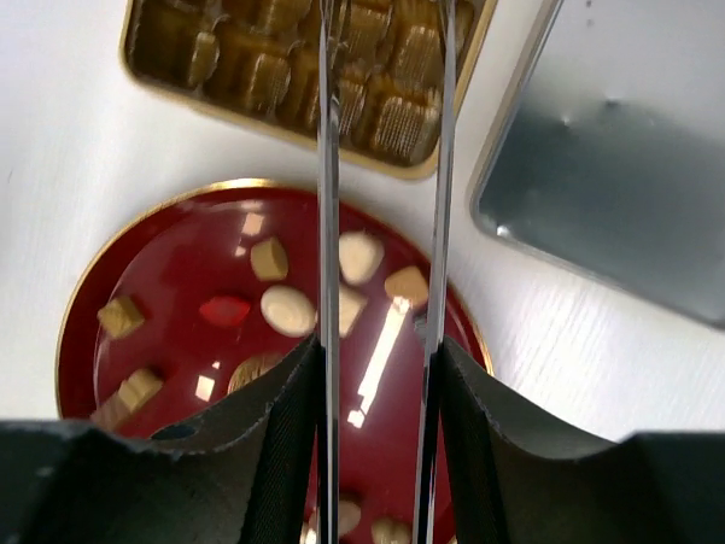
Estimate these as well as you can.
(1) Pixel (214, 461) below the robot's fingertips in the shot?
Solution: Yes.
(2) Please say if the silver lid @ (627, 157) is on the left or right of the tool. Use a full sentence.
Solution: Aligning the TCP with the silver lid @ (627, 157) requires a shift to the right.
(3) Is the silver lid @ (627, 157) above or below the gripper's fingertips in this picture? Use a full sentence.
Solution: In the picture, the silver lid @ (627, 157) is above the gripper's fingertips.
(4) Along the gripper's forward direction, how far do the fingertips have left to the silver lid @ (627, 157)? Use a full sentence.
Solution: Only counting the approach direction, the silver lid @ (627, 157) is forward of the fingertip plane by 0.158 m.
